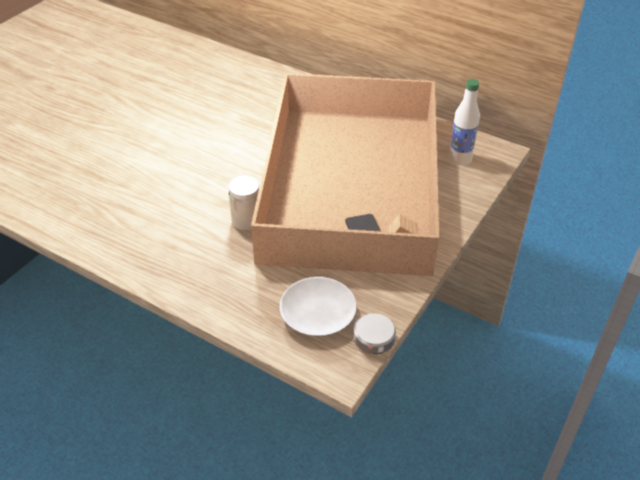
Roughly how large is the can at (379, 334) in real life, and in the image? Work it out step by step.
Real size ~ 8.2 cm
Endpoints: (354, 334), (395, 334)
Apparent size = 395 - 354 = 41 px
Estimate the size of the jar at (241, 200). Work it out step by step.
Real size ~ 12.2 cm
Endpoints: (238, 228), (245, 176)
Apparent size = sqrt((245 - 238)**2 + (228 - 176)**2) = 52 px
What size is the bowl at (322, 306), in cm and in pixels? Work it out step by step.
Real size ~ 15.7 cm
Endpoints: (280, 306), (355, 306)
Apparent size = 355 - 280 = 75 px
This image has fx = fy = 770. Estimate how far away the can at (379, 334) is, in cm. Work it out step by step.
Depth = focal length * real size / apparent size = 770 * 8.2 / 41 = 154.0 cm
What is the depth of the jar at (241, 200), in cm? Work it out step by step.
Depth = focal length * real size / apparent size = 770 * 12.2 / 52 = 180.7 cm
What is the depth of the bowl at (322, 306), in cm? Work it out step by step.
Depth = focal length * real size / apparent size = 770 * 15.7 / 75 = 161.2 cm
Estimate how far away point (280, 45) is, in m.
2.452
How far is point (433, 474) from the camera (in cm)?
229.7
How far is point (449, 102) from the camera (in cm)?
223.4
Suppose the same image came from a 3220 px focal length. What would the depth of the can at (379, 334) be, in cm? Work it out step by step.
Depth = focal length * real size / apparent size = 3220 * 8.2 / 41 = 644.0 cm
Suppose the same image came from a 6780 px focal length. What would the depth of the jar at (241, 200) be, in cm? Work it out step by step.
Depth = focal length * real size / apparent size = 6780 * 12.2 / 52 = 1590.7 cm
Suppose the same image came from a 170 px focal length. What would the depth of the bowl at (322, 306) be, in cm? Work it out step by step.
Depth = focal length * real size / apparent size = 170 * 15.7 / 75 = 35.6 cm
